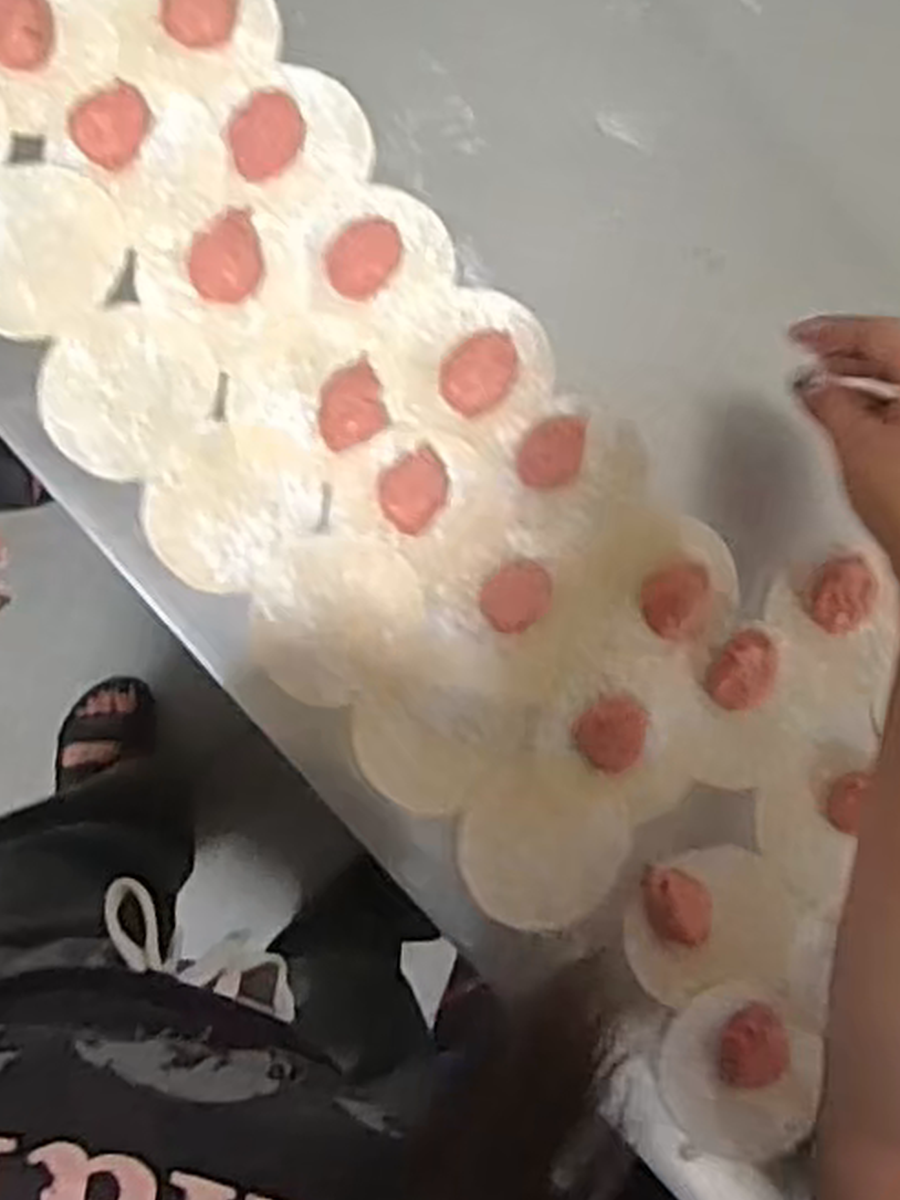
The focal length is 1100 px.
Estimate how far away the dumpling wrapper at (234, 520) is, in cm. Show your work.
Edge pixels: (167, 568), (293, 445)
Physical span ≈ 8.7 cm
Apparent span = sqrt((293 - 167)^2 + (568 - 445)^2) = 176 px
Distance = focal length * physical span / apparent span = 1100 * 8.7 / 176 = 54.4 cm
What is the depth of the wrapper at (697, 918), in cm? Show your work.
Edge pixels: (622, 928), (793, 928)
Physical span ≈ 8.5 cm
Apparent span = 793 - 622 = 171 px
Distance = focal length * physical span / apparent span = 1100 * 8.5 / 171 = 54.7 cm
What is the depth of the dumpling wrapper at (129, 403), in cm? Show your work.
Edge pixels: (59, 450), (194, 326)
Physical span ≈ 8.9 cm
Apparent span = sqrt((194 - 59)^2 + (450 - 326)^2) = 183 px
Distance = focal length * physical span / apparent span = 1100 * 8.9 / 183 = 53.5 cm
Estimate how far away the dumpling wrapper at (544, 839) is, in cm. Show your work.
Edge pixels: (456, 847), (633, 847)
Physical span ≈ 8.7 cm
Apparent span = 633 - 456 = 177 px
Distance = focal length * physical span / apparent span = 1100 * 8.7 / 177 = 54.1 cm
